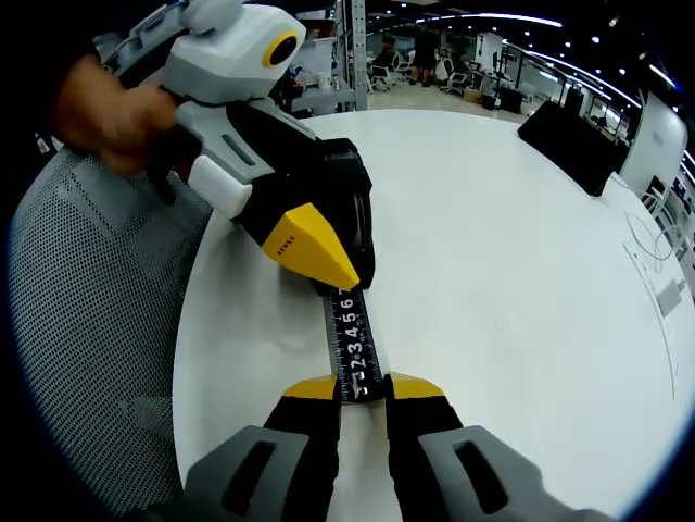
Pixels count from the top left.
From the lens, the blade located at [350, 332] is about 126 mm away.
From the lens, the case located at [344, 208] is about 118 mm away.
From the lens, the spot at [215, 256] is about 187 mm away.
